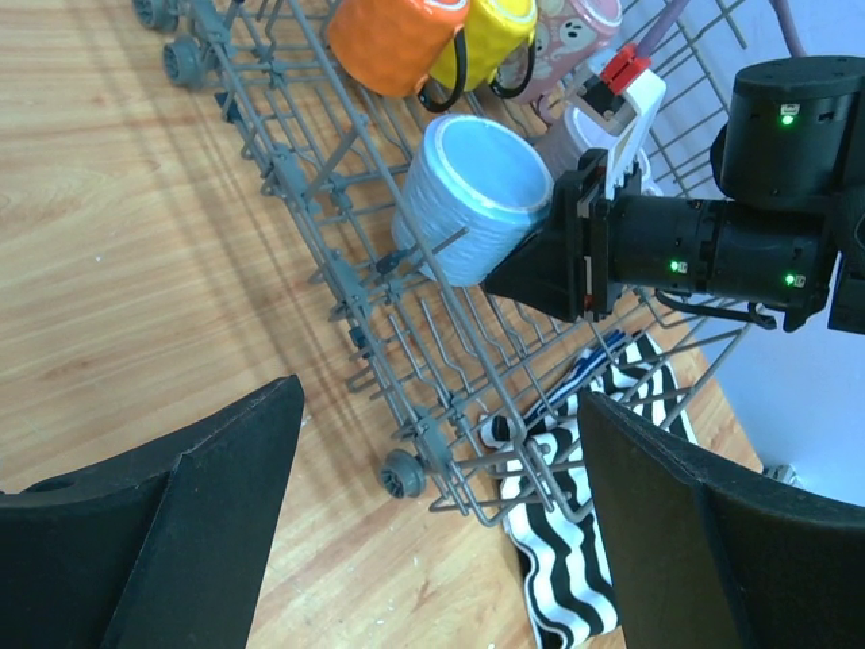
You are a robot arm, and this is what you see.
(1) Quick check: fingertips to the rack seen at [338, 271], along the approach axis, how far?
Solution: 14.6 centimeters
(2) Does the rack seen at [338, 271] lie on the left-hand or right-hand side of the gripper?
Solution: left
